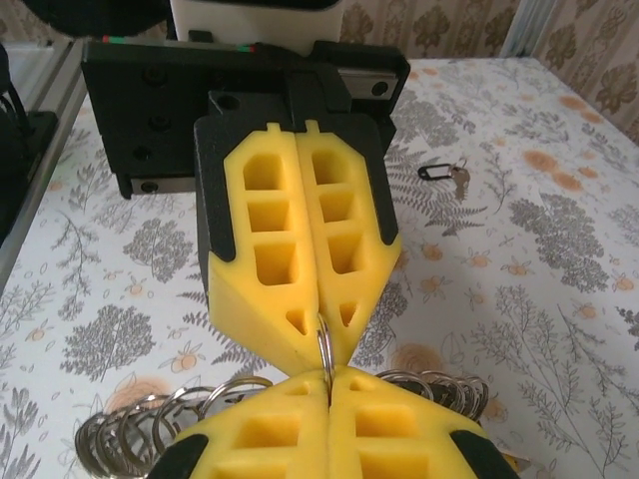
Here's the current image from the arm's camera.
Question: How far away from the viewer does the black clip at pixel (425,173) sit (cm)? Just the number.
Answer: 43.6

Question: Please compare the spot at (362,178) and the spot at (132,309) and say which is nearer to the camera.
Answer: spot at (362,178)

Question: Guess how far the spot at (437,316) is from the lens. Give it in cm. Just the number.
Answer: 31.6

Question: Along the viewing direction, how far away is the spot at (604,199) (cm)? Just the number.
Answer: 42.9

Question: How far off is the spot at (497,432) from whoever took this picture (cm)? Just the number.
Answer: 25.9

Question: What distance separates the spot at (556,170) from the camera (cm)? Just the number.
Answer: 45.8

